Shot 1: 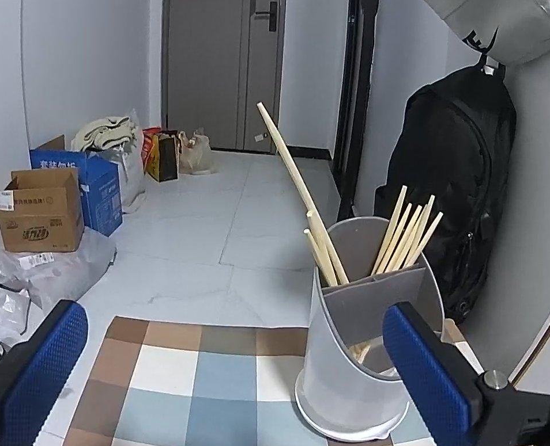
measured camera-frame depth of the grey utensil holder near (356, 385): 9.4 in.
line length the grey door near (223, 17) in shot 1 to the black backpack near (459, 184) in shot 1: 89.0 in.
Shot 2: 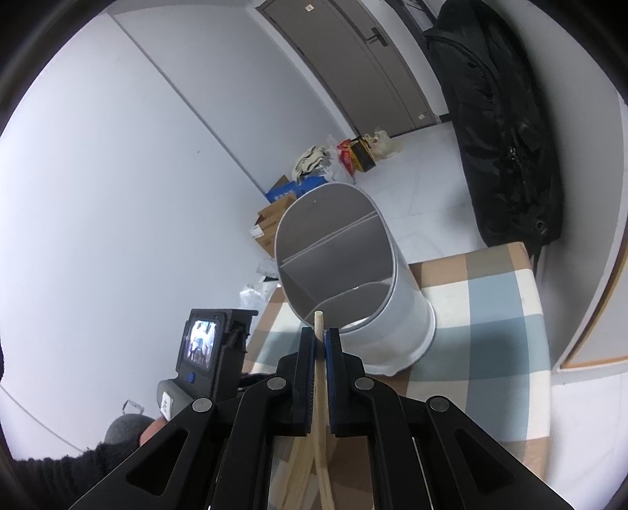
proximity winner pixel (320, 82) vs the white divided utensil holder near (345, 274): The white divided utensil holder near (345, 274).
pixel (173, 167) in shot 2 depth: 37.6 in.
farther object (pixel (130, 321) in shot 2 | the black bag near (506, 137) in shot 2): Pixel (130, 321) in shot 2.
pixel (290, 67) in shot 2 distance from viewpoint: 66.1 in.
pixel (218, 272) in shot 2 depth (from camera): 44.7 in.
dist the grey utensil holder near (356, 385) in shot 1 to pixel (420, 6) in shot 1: 39.2 in.
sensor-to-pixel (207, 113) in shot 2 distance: 42.9 in.
